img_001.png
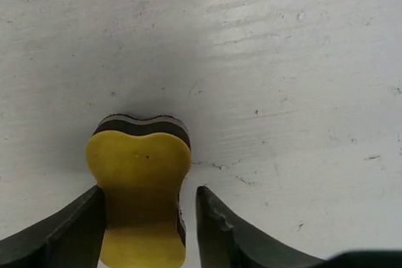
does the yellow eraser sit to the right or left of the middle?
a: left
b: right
a: left
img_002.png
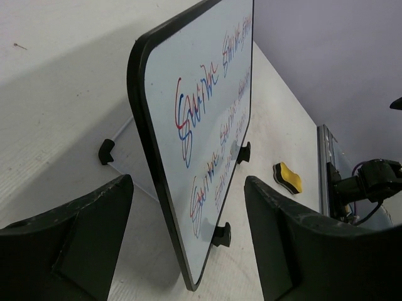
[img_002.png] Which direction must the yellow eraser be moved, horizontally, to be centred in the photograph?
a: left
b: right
a: left
